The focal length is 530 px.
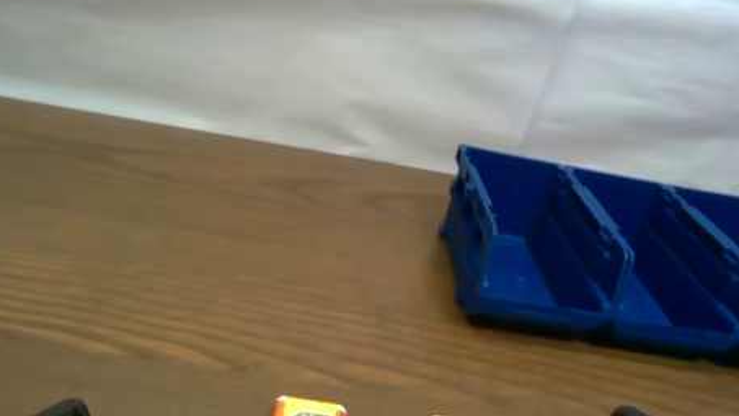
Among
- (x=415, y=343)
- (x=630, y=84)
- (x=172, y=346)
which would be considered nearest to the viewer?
(x=172, y=346)

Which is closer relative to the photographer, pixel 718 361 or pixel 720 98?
pixel 718 361

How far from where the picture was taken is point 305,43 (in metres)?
0.560

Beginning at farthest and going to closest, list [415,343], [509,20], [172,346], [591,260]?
[509,20], [591,260], [415,343], [172,346]

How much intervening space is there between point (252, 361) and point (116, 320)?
91 mm

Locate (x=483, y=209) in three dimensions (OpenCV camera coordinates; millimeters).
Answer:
(81, 2, 387)

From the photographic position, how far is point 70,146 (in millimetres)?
505

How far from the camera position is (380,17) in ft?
1.800

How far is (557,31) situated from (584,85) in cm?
6.9

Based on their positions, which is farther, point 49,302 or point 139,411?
point 49,302

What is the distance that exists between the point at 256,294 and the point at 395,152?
0.297 meters

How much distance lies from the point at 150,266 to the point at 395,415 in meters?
0.204

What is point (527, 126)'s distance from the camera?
1.988 ft

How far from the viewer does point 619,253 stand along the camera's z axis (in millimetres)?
376

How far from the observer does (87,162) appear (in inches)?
19.13

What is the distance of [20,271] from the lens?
13.35 inches

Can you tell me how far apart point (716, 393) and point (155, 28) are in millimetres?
594

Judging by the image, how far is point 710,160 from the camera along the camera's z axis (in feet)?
2.082

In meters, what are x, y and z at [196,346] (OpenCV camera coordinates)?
(-0.107, 0.086, 0.316)

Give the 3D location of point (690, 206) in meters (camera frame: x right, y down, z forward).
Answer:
(0.273, -0.001, 0.466)

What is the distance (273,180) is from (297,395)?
0.273 meters

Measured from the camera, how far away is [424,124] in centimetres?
60.4

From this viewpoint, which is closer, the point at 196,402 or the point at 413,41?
the point at 196,402
